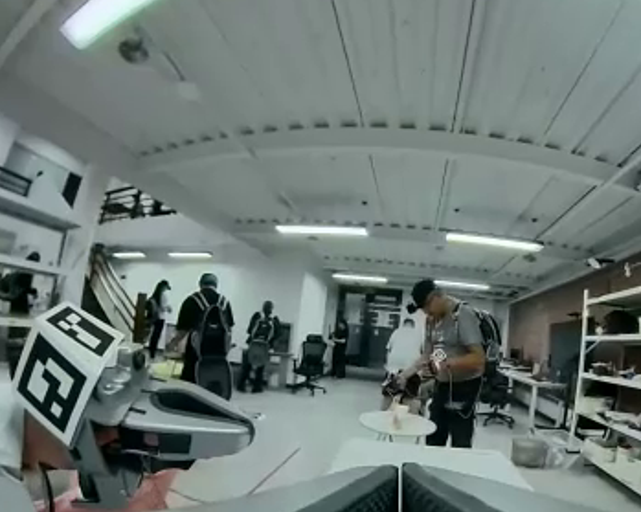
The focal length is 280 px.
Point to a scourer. The camera can't see the scourer from here.
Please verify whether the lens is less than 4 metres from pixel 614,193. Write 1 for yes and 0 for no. 1
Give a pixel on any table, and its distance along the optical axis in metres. 412,456, 0.78 metres
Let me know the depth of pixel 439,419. Looks like 1.64 metres.
